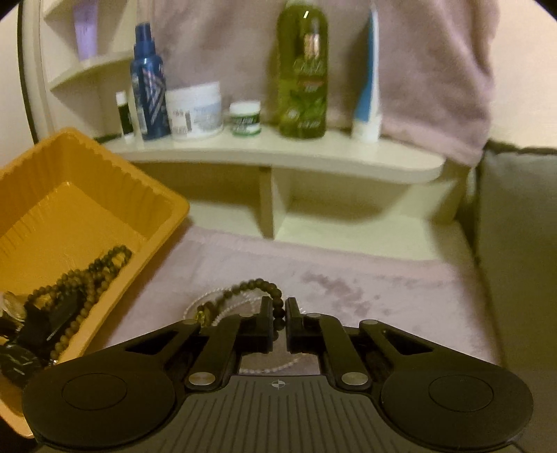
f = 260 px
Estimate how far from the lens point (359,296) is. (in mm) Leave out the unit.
218
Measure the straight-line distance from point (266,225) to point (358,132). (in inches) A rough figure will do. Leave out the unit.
5
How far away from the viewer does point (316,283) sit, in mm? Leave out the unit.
233
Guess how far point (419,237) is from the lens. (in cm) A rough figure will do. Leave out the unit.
29
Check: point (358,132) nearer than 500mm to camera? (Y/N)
Y
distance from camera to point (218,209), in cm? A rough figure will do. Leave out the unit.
34
